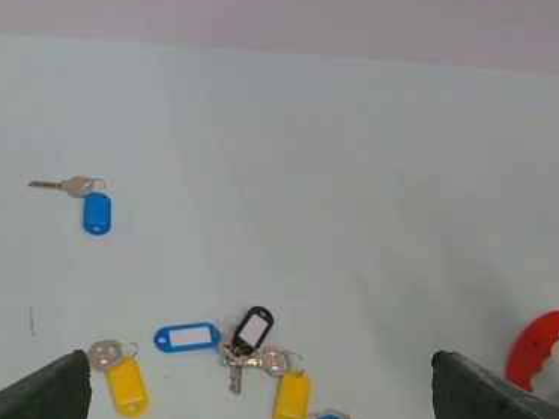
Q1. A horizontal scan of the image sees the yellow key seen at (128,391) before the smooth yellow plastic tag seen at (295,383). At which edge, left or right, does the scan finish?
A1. Right

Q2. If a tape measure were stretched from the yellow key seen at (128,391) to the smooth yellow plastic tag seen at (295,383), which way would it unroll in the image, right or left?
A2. Right

